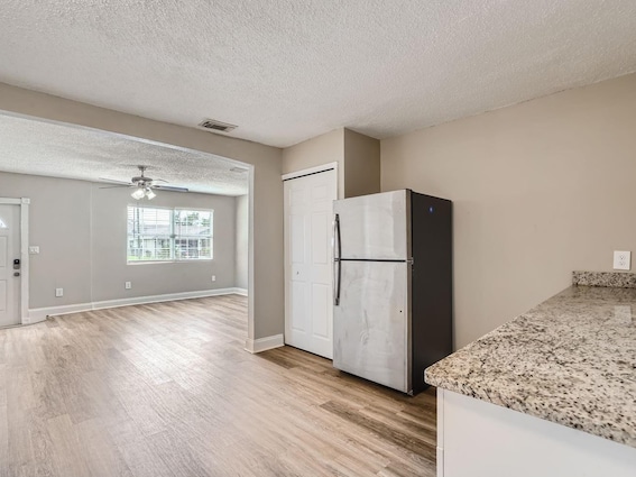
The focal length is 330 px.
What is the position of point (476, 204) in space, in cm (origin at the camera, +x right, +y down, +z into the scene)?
(145, -31, 298)

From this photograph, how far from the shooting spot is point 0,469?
1.92 metres

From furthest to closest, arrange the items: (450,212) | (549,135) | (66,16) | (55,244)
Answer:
(55,244), (450,212), (549,135), (66,16)

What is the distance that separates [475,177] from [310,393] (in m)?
2.39

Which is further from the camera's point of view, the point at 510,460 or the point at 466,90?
the point at 466,90

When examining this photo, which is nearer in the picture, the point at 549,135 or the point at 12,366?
the point at 549,135

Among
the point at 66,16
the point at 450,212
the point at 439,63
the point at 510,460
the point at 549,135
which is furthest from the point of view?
the point at 450,212

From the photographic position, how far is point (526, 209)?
8.77ft

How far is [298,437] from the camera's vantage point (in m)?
2.15

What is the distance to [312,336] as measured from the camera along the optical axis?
12.4 feet

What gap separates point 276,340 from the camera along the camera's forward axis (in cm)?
408

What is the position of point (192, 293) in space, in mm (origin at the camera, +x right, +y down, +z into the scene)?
(-2841, 1251, 7714)

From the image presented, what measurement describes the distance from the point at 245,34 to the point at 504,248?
253 centimetres

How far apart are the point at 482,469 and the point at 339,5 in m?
1.95

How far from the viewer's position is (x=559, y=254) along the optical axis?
250cm

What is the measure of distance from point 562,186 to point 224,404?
10.2ft

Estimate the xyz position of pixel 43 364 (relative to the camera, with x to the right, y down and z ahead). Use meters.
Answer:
(-2.87, 1.32, 3.62)

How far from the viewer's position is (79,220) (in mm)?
6238

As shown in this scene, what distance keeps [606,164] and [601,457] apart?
2.48m

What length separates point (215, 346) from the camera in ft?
13.5

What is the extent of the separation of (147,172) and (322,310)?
393 centimetres

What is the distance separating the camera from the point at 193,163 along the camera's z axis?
4931 mm

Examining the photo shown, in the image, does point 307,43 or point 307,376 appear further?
point 307,376
